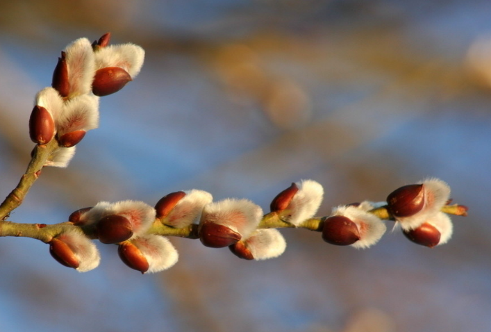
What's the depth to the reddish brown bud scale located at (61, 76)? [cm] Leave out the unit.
20
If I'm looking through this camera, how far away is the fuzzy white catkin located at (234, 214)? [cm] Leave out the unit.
21
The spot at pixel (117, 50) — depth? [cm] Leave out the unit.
21
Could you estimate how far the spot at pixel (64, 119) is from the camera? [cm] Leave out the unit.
21
